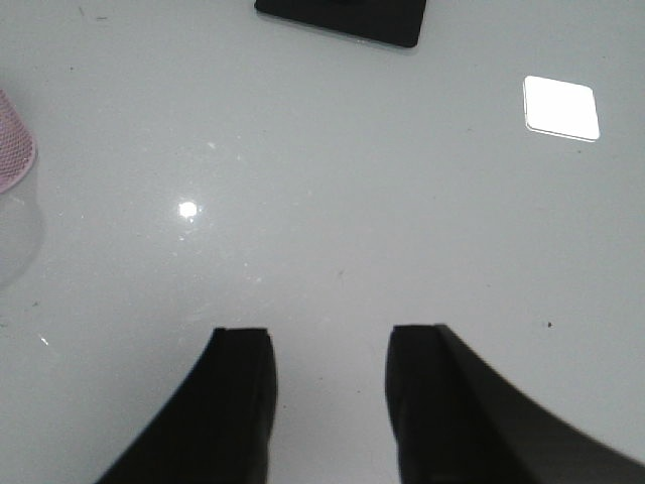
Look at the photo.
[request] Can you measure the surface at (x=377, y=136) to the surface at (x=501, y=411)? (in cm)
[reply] 36.2
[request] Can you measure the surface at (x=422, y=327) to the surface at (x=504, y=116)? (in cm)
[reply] 38.8
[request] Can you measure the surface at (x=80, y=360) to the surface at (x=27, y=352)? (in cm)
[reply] 3.2
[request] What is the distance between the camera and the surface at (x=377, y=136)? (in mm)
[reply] 422
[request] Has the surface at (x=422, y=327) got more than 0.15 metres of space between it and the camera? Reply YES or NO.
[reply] NO.
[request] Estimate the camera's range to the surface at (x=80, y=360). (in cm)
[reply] 30.6
